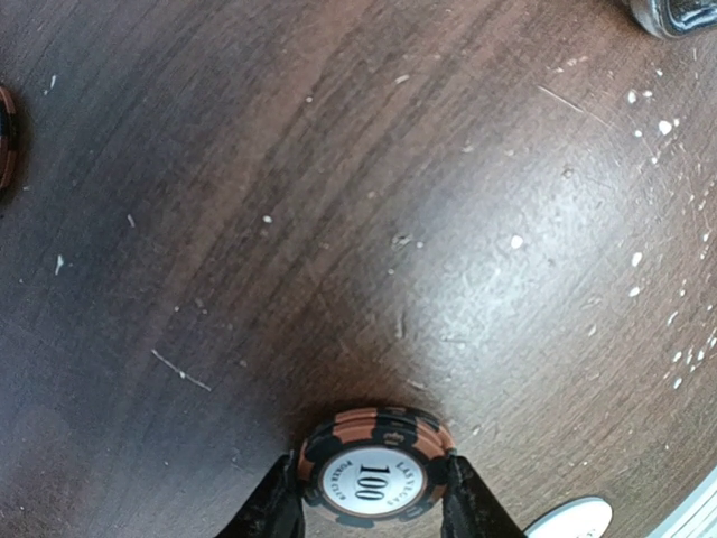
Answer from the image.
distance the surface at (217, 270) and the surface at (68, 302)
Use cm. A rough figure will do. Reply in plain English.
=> About 5 cm apart.
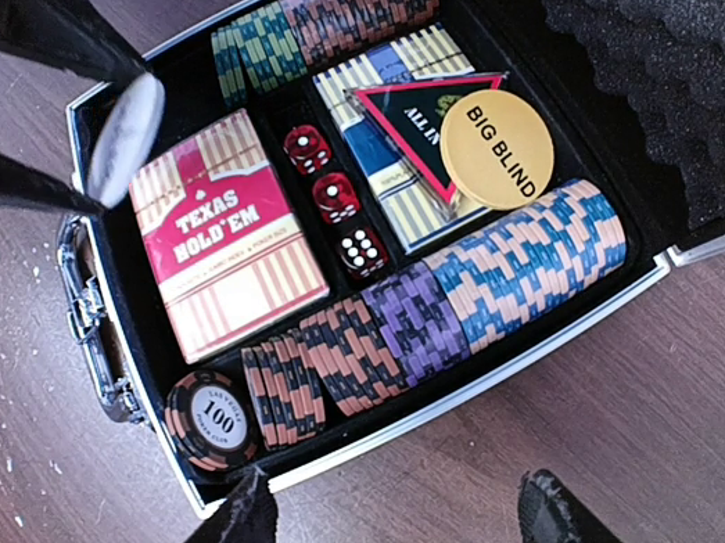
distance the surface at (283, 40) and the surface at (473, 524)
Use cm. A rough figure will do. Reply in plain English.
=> About 22 cm apart.
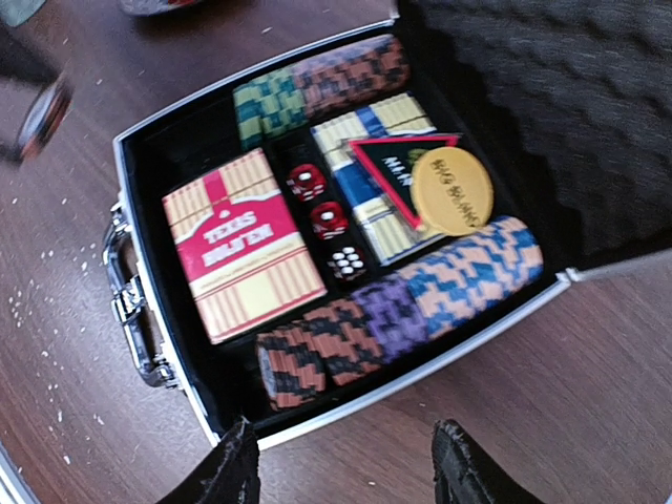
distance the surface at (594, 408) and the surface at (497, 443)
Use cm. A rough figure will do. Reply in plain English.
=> About 8 cm apart.
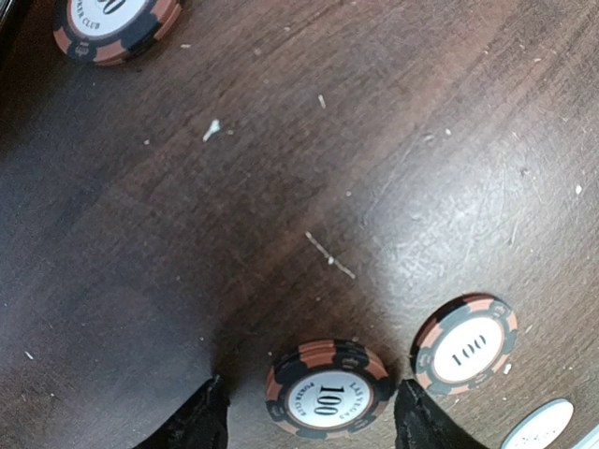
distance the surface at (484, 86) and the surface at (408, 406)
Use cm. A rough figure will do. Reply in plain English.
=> About 9 cm apart.
